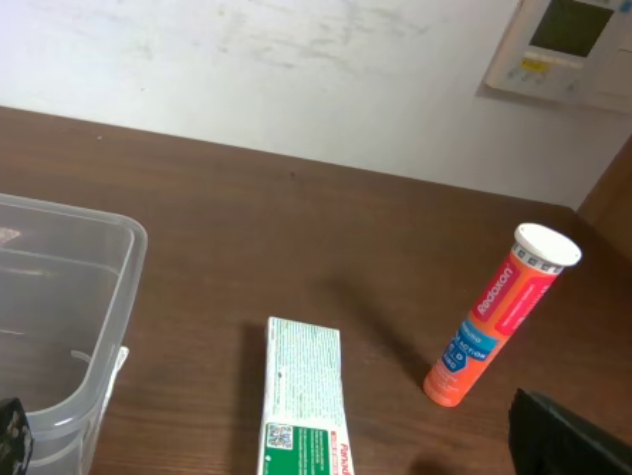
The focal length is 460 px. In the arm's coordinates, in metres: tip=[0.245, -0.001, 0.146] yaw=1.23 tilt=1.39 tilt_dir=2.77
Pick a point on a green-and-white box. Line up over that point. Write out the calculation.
Green-and-white box: at (306, 474)
Where the gripper would land: below the image
Gap right in the image ~ 0.055 m
Gap up in the image ~ 0.066 m
Image right, in the arm's axes = (cos(yaw), sin(yaw)) = (cos(1.23), sin(1.23)) = (0.334, 0.942)
Image up, in the arm's axes = (-sin(yaw), cos(yaw)) = (-0.942, 0.334)
Move = gap right * image right + gap up * image up = 0.055 * (0.334, 0.942) + 0.066 * (-0.942, 0.334) = (-0.044, 0.074) m
New position = tip + move = (0.245, -0.001) + (-0.044, 0.074) = (0.201, 0.073) m
Distance to move = sqrt((-0.044)**2 + 0.074**2) = 0.086 m
Lined up before moving (within 0.02 m)? 0.086 >= 0.02, so no
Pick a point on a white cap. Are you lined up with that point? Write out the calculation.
White cap: at (540, 239)
Where the gripper would land: below the image
Gap right in the image ~ 0.166 m
Gap up in the image ~ 0.154 m
Image right, in the arm's axes = (cos(yaw), sin(yaw)) = (cos(1.23), sin(1.23)) = (0.334, 0.942)
Image up, in the arm's axes = (-sin(yaw), cos(yaw)) = (-0.942, 0.334)
Move = gap right * image right + gap up * image up = 0.166 * (0.334, 0.942) + 0.154 * (-0.942, 0.334) = (-0.090, 0.208) m
New position = tip + move = (0.245, -0.001) + (-0.090, 0.208) = (0.155, 0.207) m
Distance to move = sqrt((-0.090)**2 + 0.208**2) = 0.227 m
Lined up (within 0.02 m)? 0.227 >= 0.02, so no
